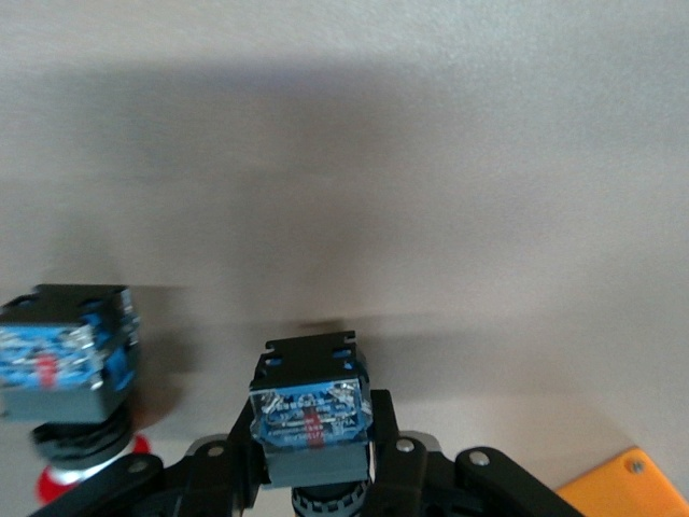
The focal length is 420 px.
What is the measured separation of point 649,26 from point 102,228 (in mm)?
184

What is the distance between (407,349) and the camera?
16.6 centimetres

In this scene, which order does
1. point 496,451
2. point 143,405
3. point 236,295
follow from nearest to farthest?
1. point 496,451
2. point 236,295
3. point 143,405

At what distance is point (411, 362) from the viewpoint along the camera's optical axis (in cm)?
16.9

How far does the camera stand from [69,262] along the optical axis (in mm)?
151

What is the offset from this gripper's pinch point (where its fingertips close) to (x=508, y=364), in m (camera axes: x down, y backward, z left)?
(-0.017, -0.005, -0.077)

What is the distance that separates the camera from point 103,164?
0.446ft

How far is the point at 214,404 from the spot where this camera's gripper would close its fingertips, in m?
0.048

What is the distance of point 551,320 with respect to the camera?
0.161m

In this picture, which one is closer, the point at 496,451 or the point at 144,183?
the point at 496,451

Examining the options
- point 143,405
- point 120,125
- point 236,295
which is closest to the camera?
point 120,125

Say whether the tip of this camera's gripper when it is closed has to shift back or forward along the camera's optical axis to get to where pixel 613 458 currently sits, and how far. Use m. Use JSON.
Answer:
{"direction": "forward", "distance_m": 0.026}

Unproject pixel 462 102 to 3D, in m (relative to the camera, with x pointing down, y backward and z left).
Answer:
(-0.049, -0.128, -0.036)

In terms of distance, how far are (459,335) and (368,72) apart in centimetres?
10.1

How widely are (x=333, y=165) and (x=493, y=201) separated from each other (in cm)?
5.6

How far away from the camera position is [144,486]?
0.337 ft

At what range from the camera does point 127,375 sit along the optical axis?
0.160 meters

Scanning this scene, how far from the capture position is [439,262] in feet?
0.494

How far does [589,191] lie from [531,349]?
65mm

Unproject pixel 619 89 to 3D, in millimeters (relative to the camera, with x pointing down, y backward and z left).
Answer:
(-52, -126, -83)

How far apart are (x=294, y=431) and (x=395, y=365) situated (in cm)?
5.6

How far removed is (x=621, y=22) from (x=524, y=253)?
0.074 metres

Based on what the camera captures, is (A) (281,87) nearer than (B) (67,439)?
Yes

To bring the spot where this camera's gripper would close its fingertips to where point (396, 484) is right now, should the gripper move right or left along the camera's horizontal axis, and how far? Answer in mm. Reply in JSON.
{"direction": "right", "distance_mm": 22}

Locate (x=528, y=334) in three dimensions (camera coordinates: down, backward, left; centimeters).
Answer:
(2.9, -16.3, -7.1)

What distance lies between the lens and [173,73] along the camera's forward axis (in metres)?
0.125
